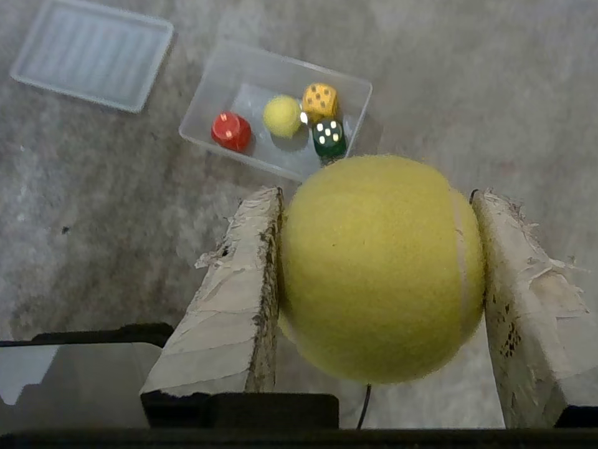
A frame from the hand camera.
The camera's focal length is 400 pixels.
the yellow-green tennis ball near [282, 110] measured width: 0.061 meters
